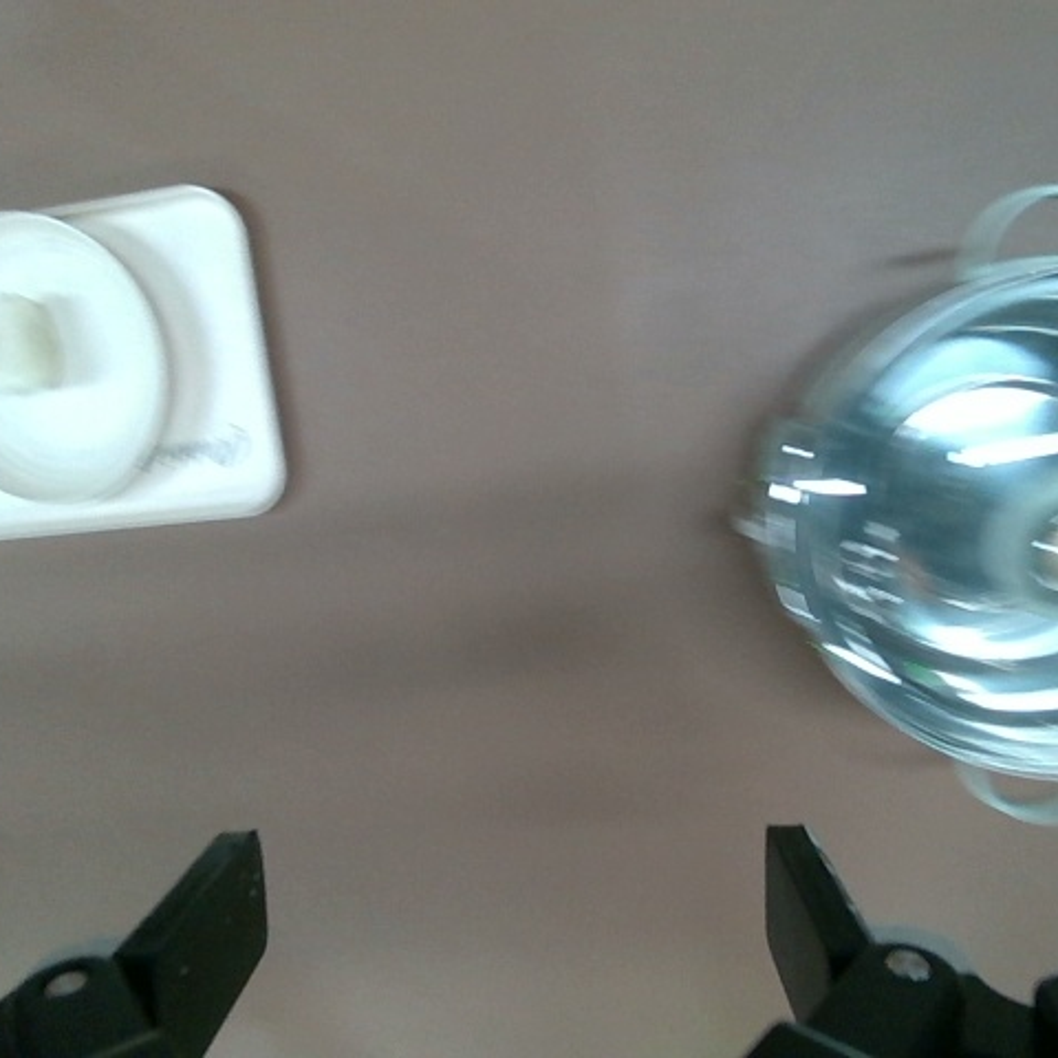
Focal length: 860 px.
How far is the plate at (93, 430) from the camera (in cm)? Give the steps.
True size ≈ 22.2 cm
Edge pixels: (48, 213), (92, 530)
Size in pixels = √((92 − 48)² + (530 − 213)²) = 320 px
Distance from the camera = focal length × true size / size in pixels = 860 × 22.2 / 320 = 59.7 cm
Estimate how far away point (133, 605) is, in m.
0.63
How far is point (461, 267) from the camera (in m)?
0.55
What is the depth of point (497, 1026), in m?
0.64
